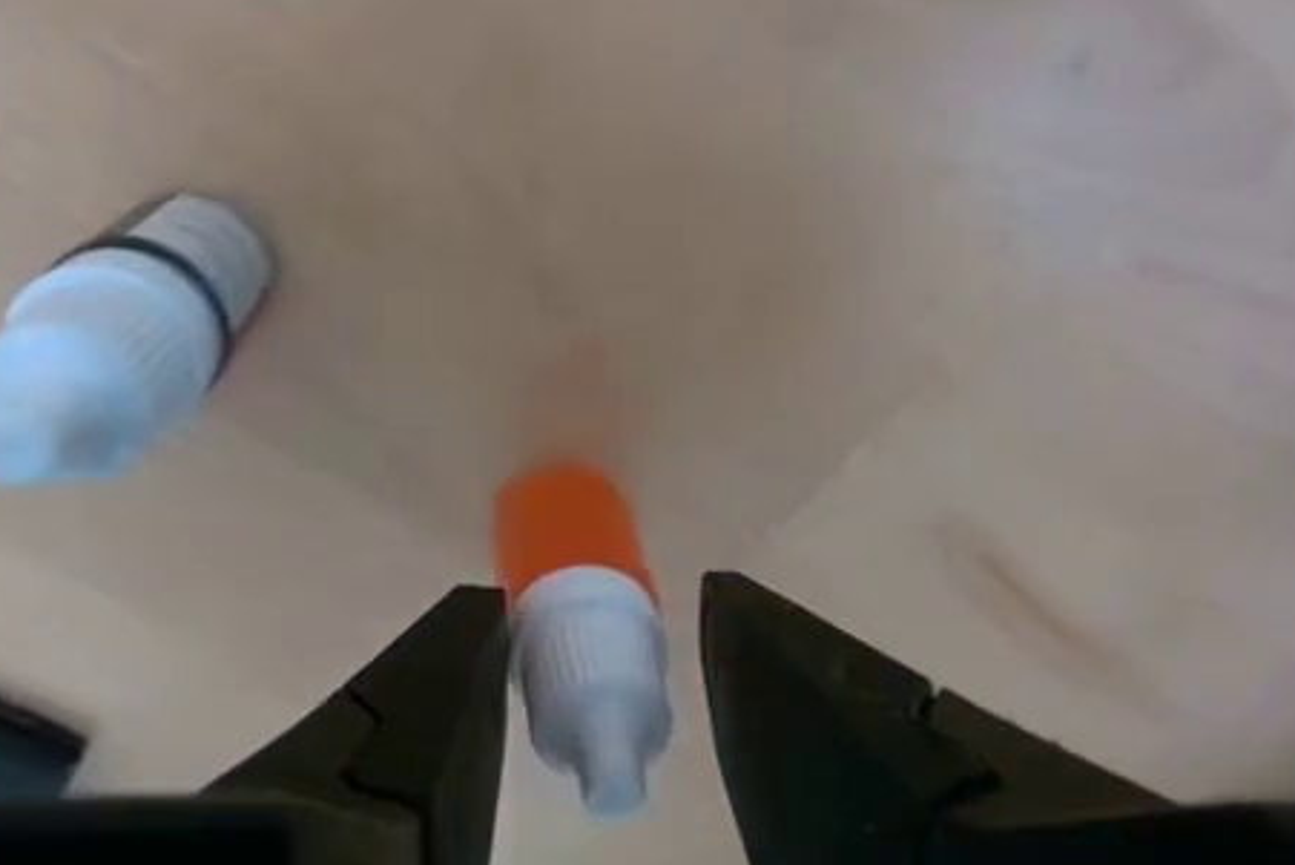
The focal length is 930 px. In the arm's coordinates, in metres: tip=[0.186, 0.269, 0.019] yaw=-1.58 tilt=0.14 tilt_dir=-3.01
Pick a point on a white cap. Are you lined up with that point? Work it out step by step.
White cap: at (590, 639)
Going straight down, the gripper lands at: (605, 604)
Gap right in the image ≈ -0.003 m
Gap up in the image ≈ 0.006 m, after correcting for the viewing angle (in raw pixels, the point is below the landing spot)
Image right, in the arm's axes = (cos(yaw), sin(yaw)) = (cos(-1.58), sin(-1.58)) = (-0.009, -1.000)
Image up, in the arm's axes = (-sin(yaw), cos(yaw)) = (1.000, -0.009)
Move = gap right × image right + gap up × image up = -0.003 × (-0.009, -1.000) + 0.006 × (1.000, -0.009) = (0.006, 0.003) m
Target = tip + move = (0.186, 0.269) + (0.006, 0.003) = (0.192, 0.272) m
Distance to move = √(0.006² + 0.003²) = 0.007 m
Lined up (within 0.02 m)? 0.007 < 0.02, so yes
